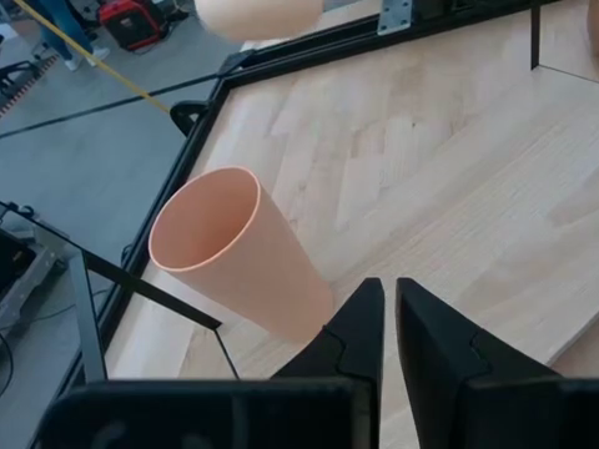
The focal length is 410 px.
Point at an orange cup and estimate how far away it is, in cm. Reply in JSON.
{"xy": [253, 280], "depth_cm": 23.9}
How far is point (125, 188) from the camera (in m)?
2.31
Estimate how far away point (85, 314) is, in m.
0.21
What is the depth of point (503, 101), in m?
0.39
